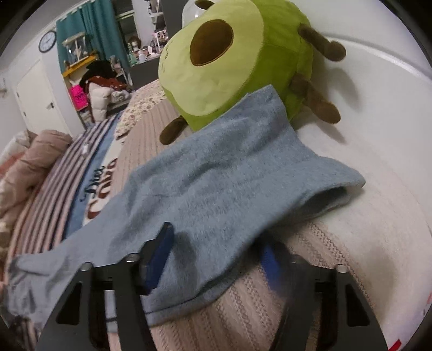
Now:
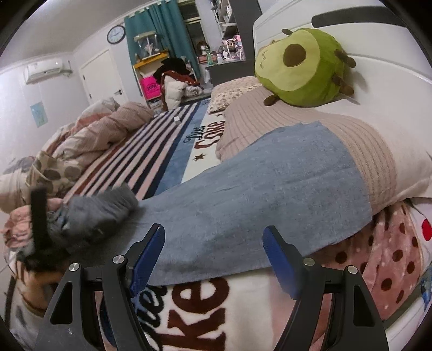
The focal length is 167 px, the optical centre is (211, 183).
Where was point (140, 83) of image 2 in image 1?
[69, 93]
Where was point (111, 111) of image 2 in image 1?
[26, 148]
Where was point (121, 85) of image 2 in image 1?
[52, 97]
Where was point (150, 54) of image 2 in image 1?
[78, 59]
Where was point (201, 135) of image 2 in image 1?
[96, 189]
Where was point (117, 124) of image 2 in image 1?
[30, 166]
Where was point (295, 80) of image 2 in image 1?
[208, 93]
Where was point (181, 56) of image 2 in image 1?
[110, 56]
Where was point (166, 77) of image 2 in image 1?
[91, 84]
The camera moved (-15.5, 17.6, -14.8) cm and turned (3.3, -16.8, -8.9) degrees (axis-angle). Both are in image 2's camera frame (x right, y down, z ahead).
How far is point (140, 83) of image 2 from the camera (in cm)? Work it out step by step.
In image 1: (69, 93)
Lens distortion: too large to triangulate
Estimated depth ≈ 228.1 cm
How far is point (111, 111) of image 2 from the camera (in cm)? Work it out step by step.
In image 1: (26, 148)
Lens distortion: too large to triangulate
Estimated depth ≈ 89.9 cm
